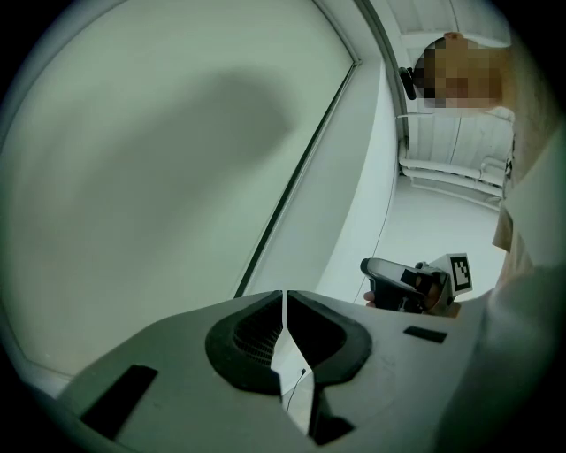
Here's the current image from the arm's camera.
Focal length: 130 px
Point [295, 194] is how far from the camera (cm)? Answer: 44.4 centimetres
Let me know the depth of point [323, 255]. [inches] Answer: 12.3 inches
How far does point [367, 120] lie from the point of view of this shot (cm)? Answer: 35.3 centimetres
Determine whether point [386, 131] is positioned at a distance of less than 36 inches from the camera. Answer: Yes
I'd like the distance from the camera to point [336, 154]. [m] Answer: 0.394 metres
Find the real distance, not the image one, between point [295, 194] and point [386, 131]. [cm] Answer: 60.1 centimetres
